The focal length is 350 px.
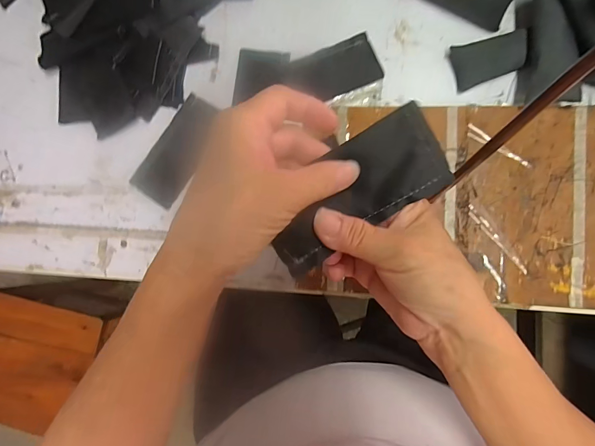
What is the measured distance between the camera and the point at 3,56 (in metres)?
0.41

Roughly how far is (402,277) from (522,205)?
0.19m

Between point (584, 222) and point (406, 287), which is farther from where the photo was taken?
point (584, 222)

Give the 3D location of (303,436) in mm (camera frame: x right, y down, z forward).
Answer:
(5, 175, 288)

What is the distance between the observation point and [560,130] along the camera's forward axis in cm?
31.2

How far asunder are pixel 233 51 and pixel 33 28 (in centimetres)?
24.0

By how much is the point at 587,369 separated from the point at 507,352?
2.600 feet

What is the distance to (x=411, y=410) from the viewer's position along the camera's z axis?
0.30 metres

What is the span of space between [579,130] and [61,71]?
52.2 centimetres

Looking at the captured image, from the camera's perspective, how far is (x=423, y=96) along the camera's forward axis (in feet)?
1.12

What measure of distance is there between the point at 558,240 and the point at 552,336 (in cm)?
68.4

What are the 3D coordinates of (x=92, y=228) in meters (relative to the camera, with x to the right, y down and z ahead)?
(-0.218, 0.006, 0.376)

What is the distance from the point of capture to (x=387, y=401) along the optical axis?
0.31 meters

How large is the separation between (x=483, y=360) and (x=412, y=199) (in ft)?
0.33

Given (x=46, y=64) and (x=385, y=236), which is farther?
(x=46, y=64)

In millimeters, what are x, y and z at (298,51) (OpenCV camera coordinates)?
(1, -178, 364)

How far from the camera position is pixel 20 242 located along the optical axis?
382 millimetres

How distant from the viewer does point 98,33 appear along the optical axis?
1.213 feet

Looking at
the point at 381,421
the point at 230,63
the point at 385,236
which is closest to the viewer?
the point at 385,236

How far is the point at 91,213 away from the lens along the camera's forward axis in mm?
377

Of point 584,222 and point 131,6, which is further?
point 131,6

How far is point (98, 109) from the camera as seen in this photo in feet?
1.24

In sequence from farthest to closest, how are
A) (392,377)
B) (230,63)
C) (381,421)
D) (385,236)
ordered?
(230,63), (392,377), (381,421), (385,236)
